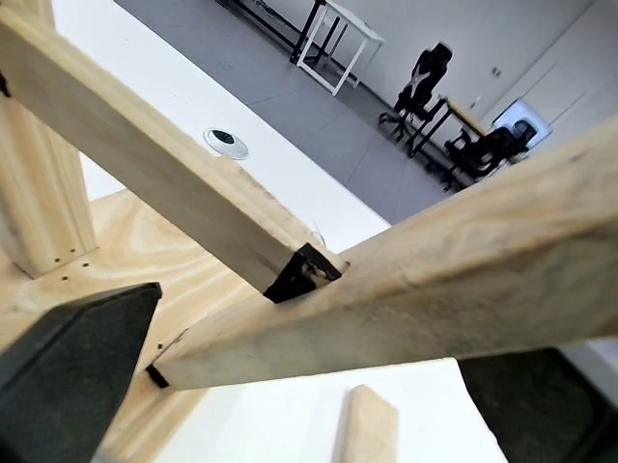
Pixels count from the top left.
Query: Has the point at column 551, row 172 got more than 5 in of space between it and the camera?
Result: Nope
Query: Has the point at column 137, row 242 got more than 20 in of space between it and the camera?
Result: Nope
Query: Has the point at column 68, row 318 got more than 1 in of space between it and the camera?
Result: Yep
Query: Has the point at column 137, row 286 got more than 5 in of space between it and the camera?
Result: Nope
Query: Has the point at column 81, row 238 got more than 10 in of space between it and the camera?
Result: Nope
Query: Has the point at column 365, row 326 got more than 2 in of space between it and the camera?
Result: Yep
